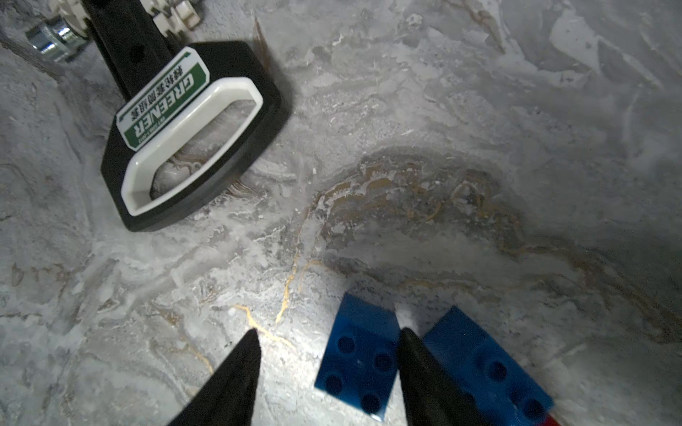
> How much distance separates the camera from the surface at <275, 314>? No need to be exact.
Roughly 15 cm.
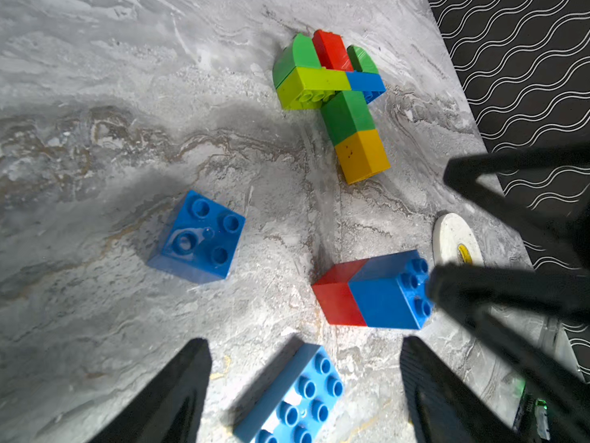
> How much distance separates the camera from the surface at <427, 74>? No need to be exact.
Roughly 46 cm.
